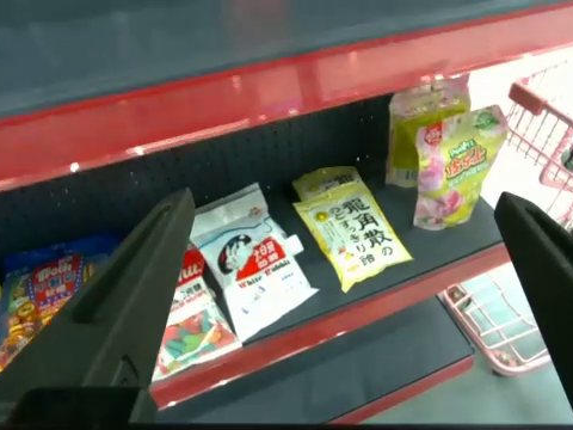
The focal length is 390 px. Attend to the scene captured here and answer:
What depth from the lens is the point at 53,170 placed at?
25.8 cm

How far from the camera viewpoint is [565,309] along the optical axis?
3.49 inches

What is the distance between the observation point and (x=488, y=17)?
29.8cm

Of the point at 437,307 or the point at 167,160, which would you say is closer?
the point at 167,160

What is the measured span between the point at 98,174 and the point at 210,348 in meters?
0.315

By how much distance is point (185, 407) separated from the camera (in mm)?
887

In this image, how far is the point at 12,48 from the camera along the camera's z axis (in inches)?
12.45

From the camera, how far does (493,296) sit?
114.9cm

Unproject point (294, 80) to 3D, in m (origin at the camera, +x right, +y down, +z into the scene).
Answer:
(0.006, -0.093, 0.275)

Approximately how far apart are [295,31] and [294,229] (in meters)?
0.432

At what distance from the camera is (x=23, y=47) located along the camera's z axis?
1.039ft

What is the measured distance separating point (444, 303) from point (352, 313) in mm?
514

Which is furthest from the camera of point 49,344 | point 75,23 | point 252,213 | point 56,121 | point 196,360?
point 252,213

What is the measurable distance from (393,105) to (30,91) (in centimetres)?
51.4

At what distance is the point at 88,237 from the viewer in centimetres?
68.2

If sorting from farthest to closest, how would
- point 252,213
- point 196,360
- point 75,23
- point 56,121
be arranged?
point 252,213
point 196,360
point 75,23
point 56,121

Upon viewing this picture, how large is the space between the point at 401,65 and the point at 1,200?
0.598 meters

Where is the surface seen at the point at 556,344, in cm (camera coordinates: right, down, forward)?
(6.8, 3.3, 9.3)

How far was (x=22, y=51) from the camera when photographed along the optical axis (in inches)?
12.25

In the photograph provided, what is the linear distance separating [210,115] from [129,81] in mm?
53

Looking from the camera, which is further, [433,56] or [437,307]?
[437,307]

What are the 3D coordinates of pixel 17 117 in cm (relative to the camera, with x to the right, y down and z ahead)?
(-15.9, -5.7, 24.5)

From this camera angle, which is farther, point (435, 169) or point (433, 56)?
point (435, 169)
